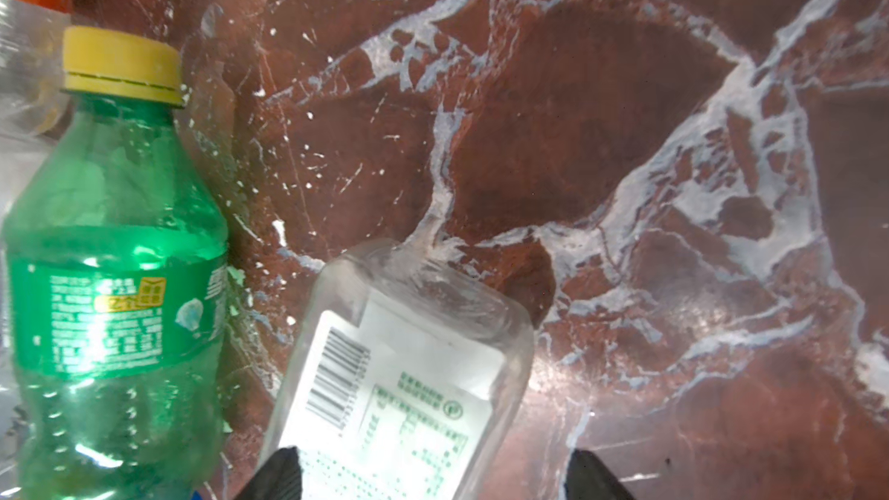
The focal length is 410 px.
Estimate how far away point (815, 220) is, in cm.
11.5
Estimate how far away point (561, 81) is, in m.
0.127
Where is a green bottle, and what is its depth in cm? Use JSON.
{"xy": [115, 226], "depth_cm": 11.9}
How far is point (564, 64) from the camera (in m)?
0.126
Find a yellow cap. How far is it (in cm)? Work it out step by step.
Pixel: (123, 64)
Edges: (119, 95), (128, 34)
Size in pixels = sqrt((128 - 119)^2 + (95 - 34)^2) = 62 px
Real size ≈ 1.7 cm
Depth = focal length * real size / size in pixels = 410 * 1.7 / 62 = 11.2 cm
